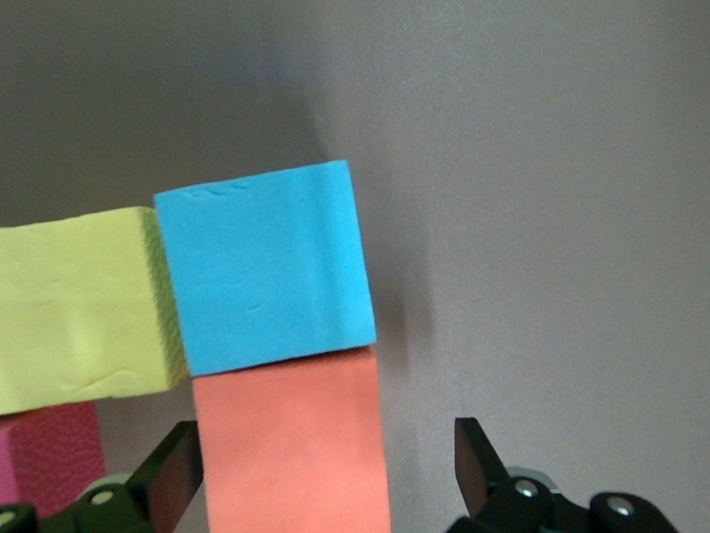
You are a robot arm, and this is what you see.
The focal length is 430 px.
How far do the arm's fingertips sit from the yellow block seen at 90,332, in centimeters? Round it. about 9 cm
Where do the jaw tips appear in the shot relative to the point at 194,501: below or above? above
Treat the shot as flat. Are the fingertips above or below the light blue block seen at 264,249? below
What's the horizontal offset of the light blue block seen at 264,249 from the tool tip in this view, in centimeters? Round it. left: 2 cm
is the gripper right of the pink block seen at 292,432 yes
